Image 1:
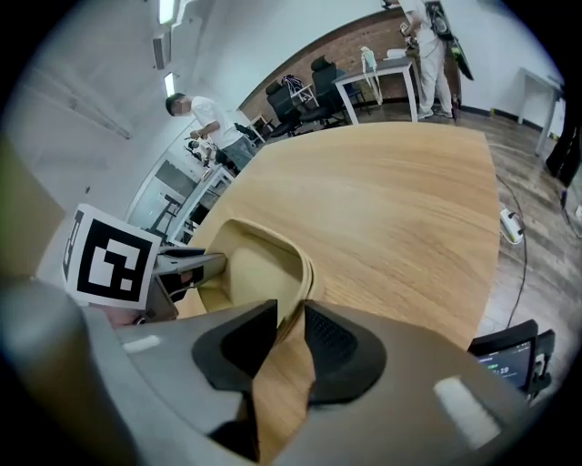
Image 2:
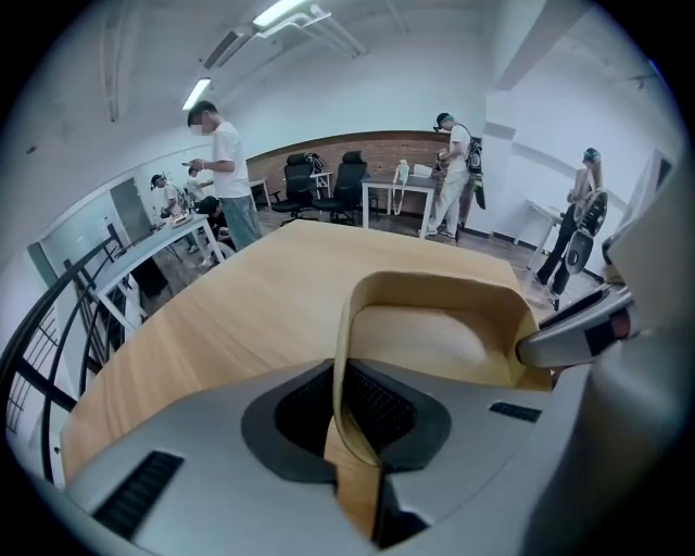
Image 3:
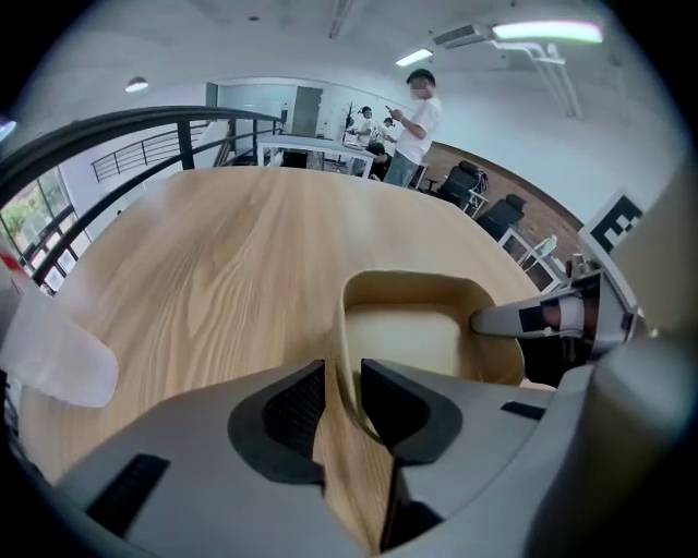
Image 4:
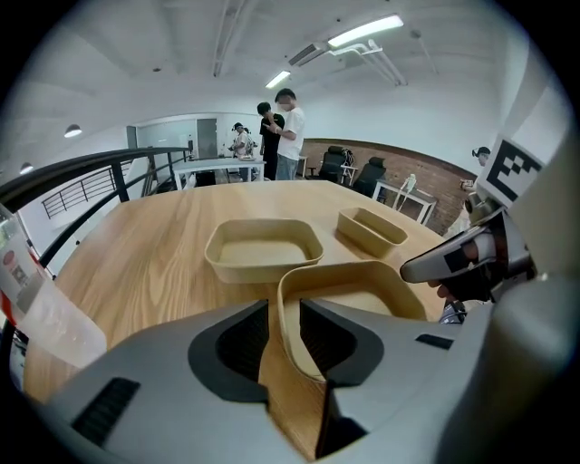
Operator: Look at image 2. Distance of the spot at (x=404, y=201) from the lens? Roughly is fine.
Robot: 2.46 metres
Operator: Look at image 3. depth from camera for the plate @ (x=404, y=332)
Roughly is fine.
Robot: 0.13 metres
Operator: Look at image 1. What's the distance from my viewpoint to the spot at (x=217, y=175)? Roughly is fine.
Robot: 1.46 metres
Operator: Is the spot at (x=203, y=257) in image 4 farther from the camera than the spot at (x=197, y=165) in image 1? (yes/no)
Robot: no
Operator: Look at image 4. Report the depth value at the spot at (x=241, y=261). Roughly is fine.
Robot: 0.21 metres
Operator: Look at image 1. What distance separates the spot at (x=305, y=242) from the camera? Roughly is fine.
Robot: 0.20 metres
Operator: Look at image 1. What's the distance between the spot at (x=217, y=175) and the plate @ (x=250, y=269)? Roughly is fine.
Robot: 1.71 metres
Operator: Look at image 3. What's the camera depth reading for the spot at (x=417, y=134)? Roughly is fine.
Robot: 0.99 metres
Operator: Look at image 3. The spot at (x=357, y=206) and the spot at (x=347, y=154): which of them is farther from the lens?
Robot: the spot at (x=347, y=154)
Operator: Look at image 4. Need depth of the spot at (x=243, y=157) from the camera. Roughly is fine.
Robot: 1.76 metres
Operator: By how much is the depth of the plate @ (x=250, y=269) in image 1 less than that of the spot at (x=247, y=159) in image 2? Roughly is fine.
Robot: 3.03 metres
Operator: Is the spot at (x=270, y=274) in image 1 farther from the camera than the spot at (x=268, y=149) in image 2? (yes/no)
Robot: no
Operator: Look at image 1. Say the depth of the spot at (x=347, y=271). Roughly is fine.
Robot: 0.14 metres
